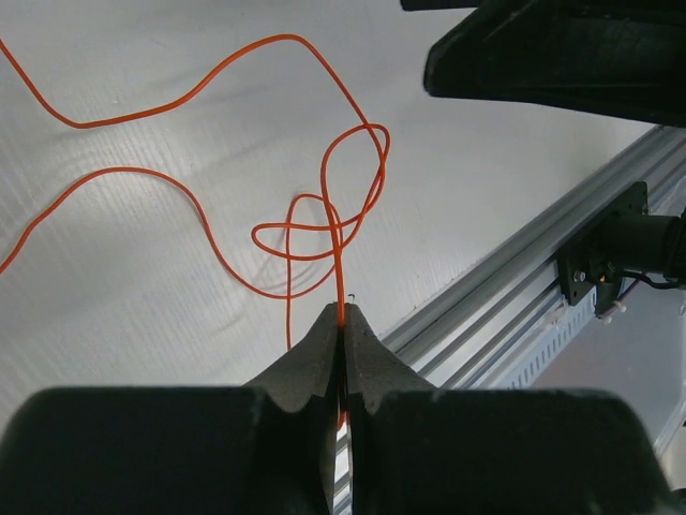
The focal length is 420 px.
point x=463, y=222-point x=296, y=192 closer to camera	point x=296, y=192
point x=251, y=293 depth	237 millimeters
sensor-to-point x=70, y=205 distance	180 millimeters
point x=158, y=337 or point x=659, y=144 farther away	point x=659, y=144
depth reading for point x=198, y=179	210 millimeters
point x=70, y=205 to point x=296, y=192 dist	112 millimeters
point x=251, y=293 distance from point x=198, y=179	68 millimeters
